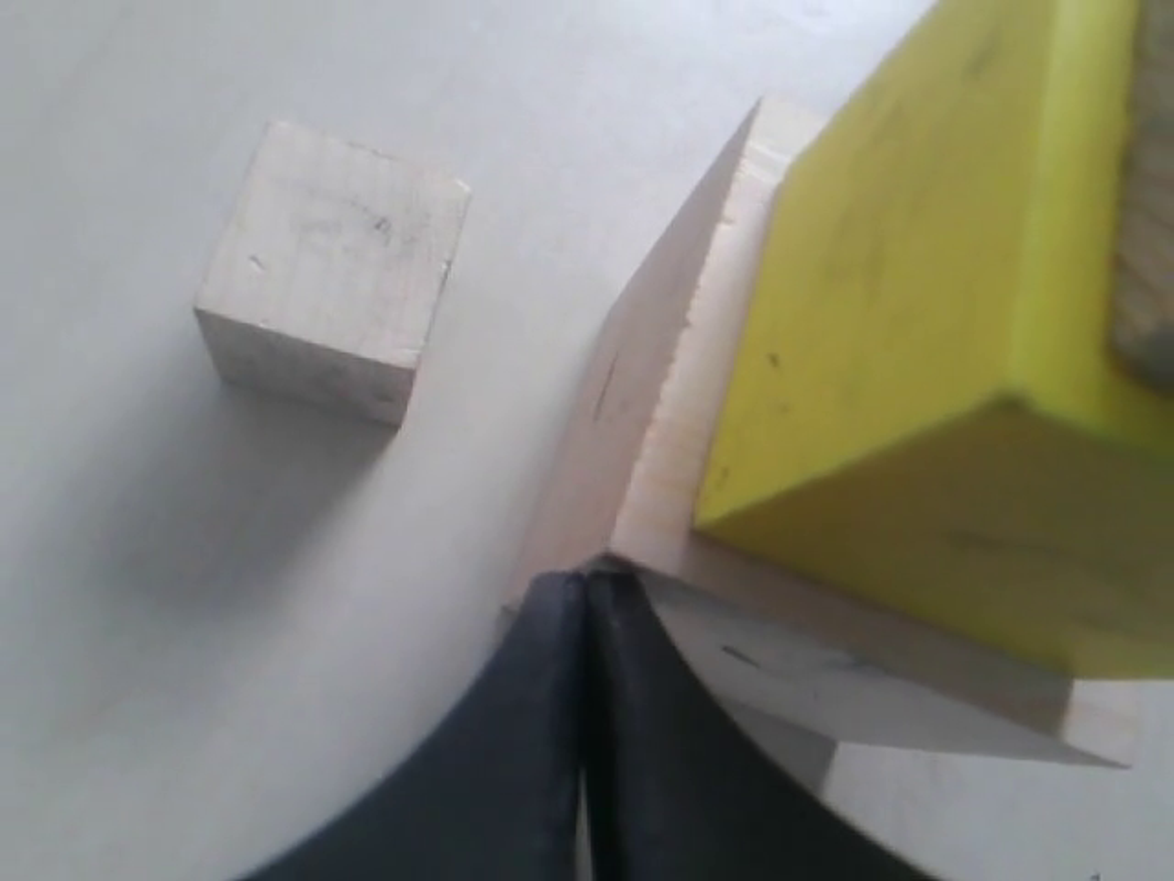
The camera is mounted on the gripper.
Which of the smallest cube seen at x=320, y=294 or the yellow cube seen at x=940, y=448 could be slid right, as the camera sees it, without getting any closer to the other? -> The yellow cube.
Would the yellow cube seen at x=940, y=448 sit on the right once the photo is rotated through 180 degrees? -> No.
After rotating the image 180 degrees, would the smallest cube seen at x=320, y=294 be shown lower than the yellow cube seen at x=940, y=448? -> Yes.
